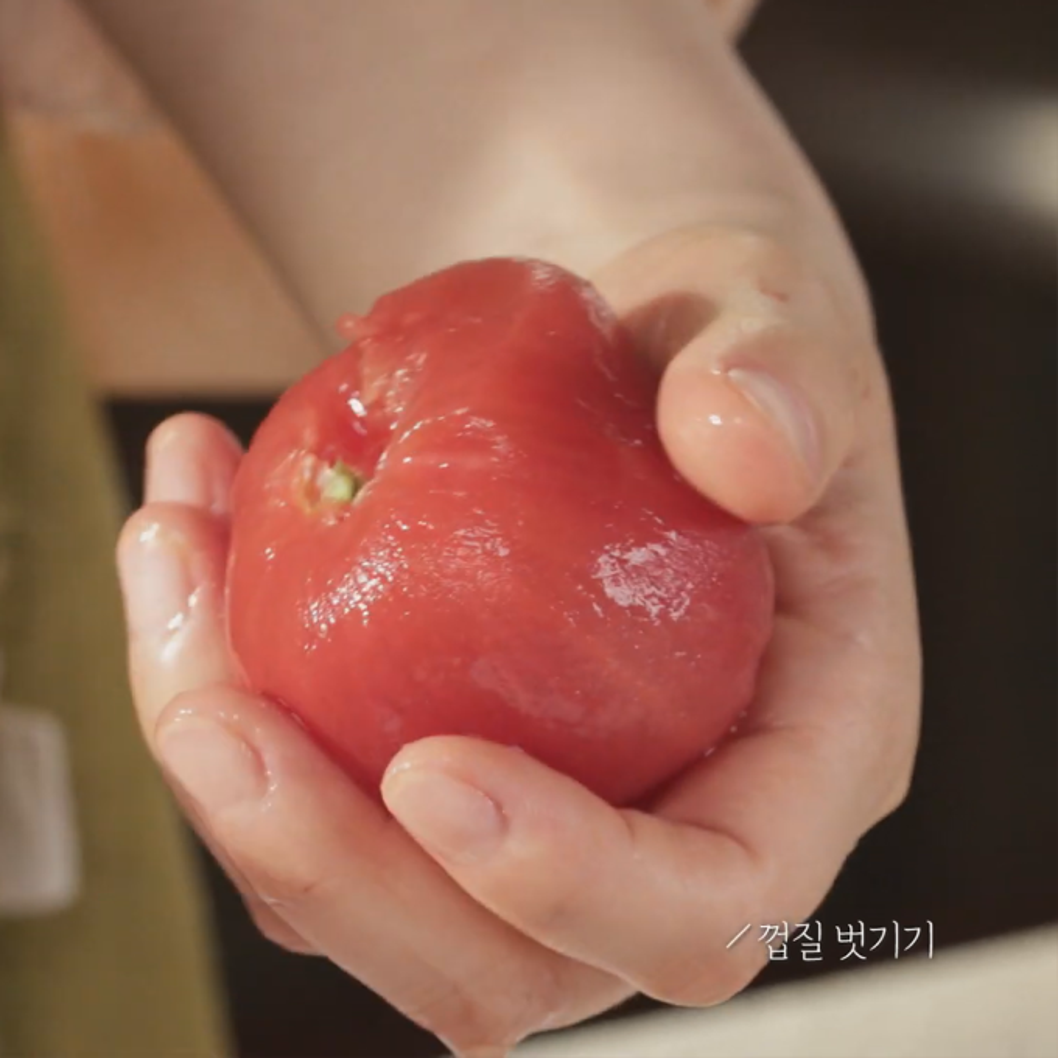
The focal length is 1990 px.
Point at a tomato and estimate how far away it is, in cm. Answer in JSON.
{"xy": [490, 543], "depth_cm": 24.2}
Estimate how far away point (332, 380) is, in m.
0.265
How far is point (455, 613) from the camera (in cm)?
24.1
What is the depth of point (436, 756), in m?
0.231
